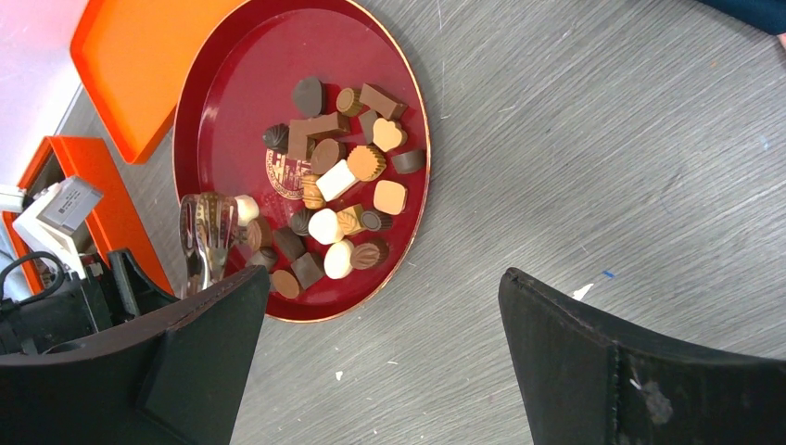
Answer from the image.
To line the gripper up with the gold emblem @ (285, 169), it needs to move 0.097 metres to the left.
The lateral offset of the tan square @ (388, 192) from the gripper fingertips is 0.004 metres to the right.
To be in line with the red tray @ (279, 42), the fingertips should slide 0.100 metres to the left.
To reach the chocolate @ (310, 88), the hand has to go left.
